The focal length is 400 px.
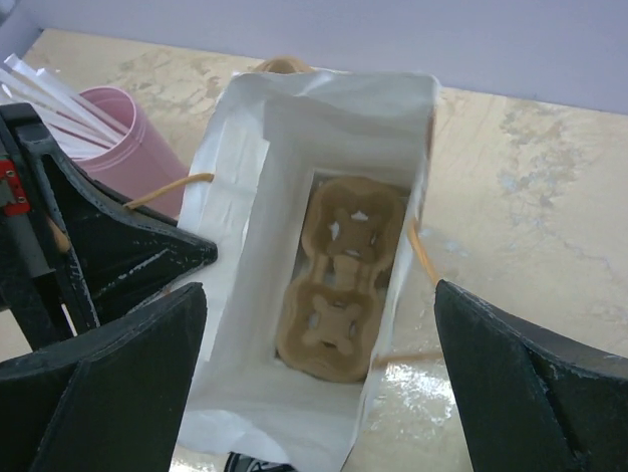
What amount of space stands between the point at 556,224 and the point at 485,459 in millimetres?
470

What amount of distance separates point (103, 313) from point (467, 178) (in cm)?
46.9

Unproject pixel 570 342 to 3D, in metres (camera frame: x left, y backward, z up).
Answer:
(-0.058, -0.087, -0.024)

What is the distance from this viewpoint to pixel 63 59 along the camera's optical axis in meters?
0.731

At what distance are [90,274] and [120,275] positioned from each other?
15 millimetres

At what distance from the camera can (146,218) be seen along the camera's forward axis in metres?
0.208

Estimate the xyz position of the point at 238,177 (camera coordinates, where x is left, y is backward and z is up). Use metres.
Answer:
(0.047, -0.248, 0.037)

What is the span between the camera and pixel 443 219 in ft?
1.669

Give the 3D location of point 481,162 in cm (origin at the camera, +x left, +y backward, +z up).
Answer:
(-22.9, -53.6, 10.1)

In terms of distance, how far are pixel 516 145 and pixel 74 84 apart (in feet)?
2.399

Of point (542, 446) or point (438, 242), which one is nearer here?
point (542, 446)

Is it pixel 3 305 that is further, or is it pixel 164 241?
pixel 164 241

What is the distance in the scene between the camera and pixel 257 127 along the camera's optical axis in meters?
0.253

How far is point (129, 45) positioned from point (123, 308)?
26.88 inches

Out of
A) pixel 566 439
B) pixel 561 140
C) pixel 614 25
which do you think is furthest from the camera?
pixel 561 140

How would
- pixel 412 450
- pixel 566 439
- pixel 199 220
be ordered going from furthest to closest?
pixel 412 450 → pixel 199 220 → pixel 566 439

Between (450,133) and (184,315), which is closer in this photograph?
(184,315)

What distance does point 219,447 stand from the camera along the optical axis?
0.736 feet

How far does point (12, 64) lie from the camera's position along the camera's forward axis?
1.354ft

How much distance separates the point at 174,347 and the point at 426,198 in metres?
0.457

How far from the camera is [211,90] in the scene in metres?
0.652

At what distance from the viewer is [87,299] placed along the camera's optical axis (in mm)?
181

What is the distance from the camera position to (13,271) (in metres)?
0.148
